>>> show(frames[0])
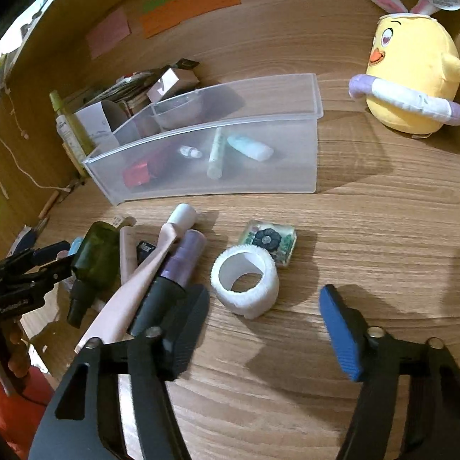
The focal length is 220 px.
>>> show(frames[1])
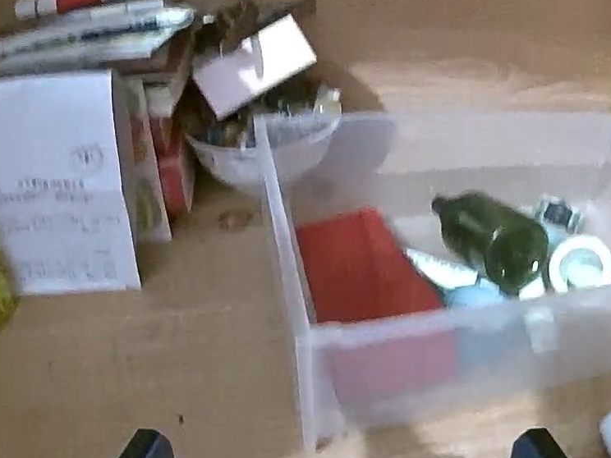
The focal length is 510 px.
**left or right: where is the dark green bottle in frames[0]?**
left

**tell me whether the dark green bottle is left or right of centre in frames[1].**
right

